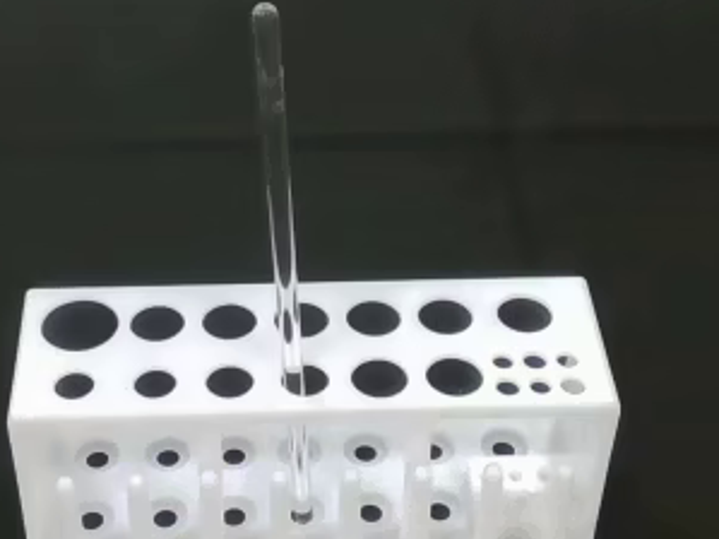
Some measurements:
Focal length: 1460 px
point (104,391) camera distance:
0.546 m
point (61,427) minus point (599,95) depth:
-0.301 m
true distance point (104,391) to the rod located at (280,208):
0.103 m
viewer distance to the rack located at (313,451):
0.562 m
